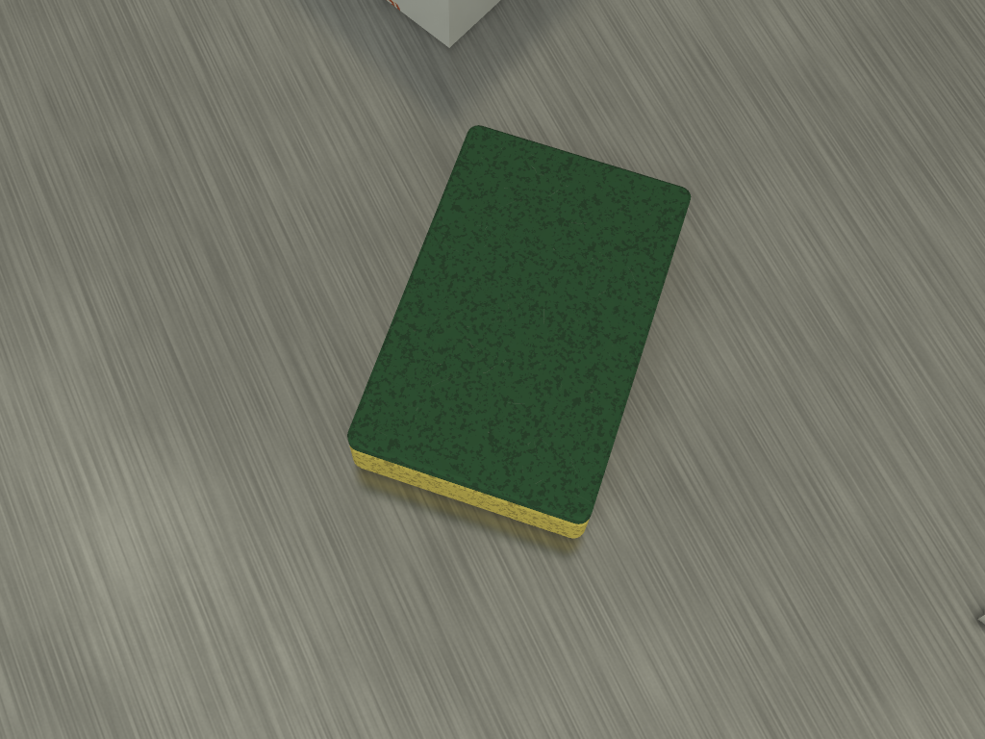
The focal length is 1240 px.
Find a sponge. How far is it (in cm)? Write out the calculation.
Position in the image: (520, 331)
Opposite edges: (460, 501), (576, 154)
Size in the image = √((576 − 460)² + (501 − 154)²) = 366 px
Actual size ≈ 11.7 cm
Distance = focal length × actual size / size in the image = 1240 × 11.7 / 366 = 39.6 cm
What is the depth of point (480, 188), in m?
0.391
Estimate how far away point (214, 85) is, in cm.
43.1
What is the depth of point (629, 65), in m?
0.438
